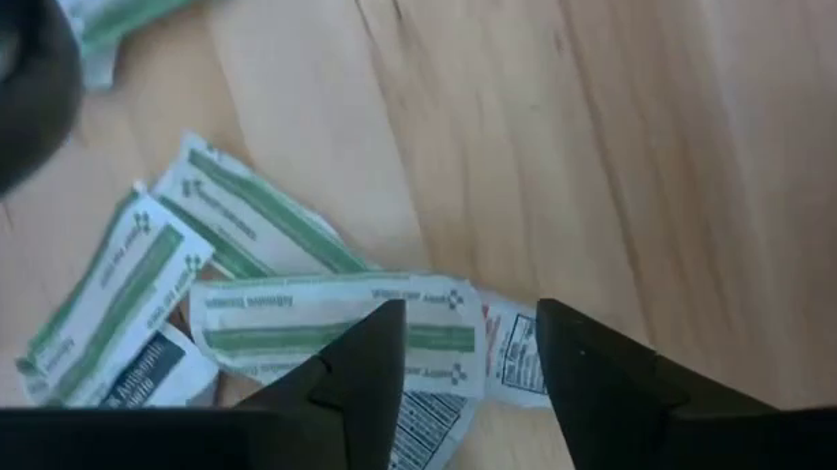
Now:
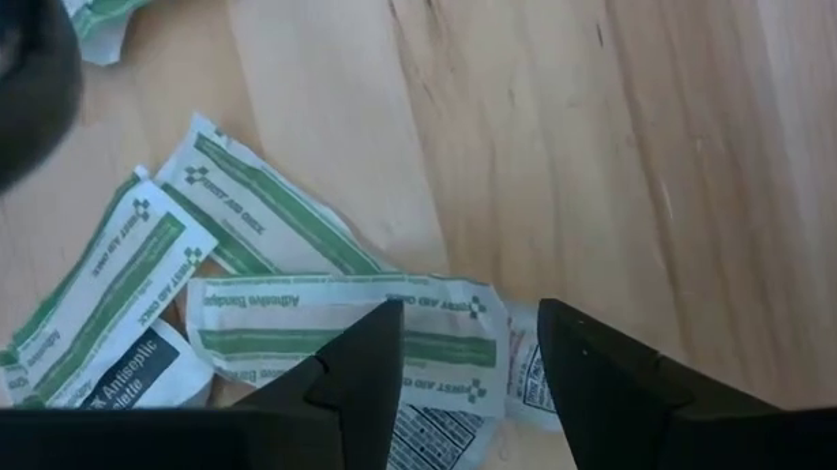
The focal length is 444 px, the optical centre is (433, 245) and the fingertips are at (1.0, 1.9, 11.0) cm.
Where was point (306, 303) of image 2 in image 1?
[299, 301]
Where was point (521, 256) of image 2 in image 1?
[493, 250]
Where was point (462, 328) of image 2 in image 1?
[442, 318]
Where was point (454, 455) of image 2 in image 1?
[441, 433]
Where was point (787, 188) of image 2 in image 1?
[735, 181]
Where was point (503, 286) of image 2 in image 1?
[478, 278]
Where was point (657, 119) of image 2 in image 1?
[614, 118]
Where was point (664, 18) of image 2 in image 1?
[617, 24]
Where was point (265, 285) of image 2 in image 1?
[261, 287]
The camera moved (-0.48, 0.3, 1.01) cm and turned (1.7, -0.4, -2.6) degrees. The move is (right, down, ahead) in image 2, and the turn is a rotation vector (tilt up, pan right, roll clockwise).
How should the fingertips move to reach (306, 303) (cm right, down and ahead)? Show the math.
Match in image 1: (299, 301)
Lens distortion: small
Without the rotation = (299, 301) rotated by (-1.7, 0.4, 2.6) degrees = (299, 308)
Shift in x = 299 - 306 = -7 px, too small to triangulate
Estimated depth ~ 11.6 cm
Right of the camera = (x - centre x) * depth / focal length = (306 - 433) * 11.6 / 444 = -3.3 cm
Down from the camera = (y - centre y) * depth / focal length = (303 - 245) * 11.6 / 444 = 1.5 cm
From the fingertips = (right, down, depth) - fingertips = (-3.3, 1.5, 11.6) - (1.0, 1.9, 11.0) = (-4.3, -0.4, 0.6) cm
Between the fingers? maybe
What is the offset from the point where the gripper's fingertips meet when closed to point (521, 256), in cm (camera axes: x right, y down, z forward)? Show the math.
Match in image 1: (493, 250)
Lens distortion: small
Without the rotation = (493, 250) rotated by (-1.7, 0.4, 2.6) degrees = (496, 266)
Shift in x = 496 - 521 = -25 px
Pixels from centre = 496 - 433 = 63 px
Depth = (focal length * move right - pixels from centre * move ahead) / shift = (444 * (-0.48) - 63 * 1.01) / (-25) = (-213.12 - 63.63) / (-25) = -276.75 / (-25) = 11.1 cm
Right of the camera = (x - centre x) * depth / focal length = (521 - 433) * 11.1 / 444 = 2.2 cm
Down from the camera = (y - centre y) * depth / focal length = (256 - 245) * 11.1 / 444 = 0.3 cm
From the fingertips = (right, down, depth) - fingertips = (2.2, 0.3, 11.1) - (1.0, 1.9, 11.0) = (1.2, -1.6, 0.1) cm
Between the fingers? maybe
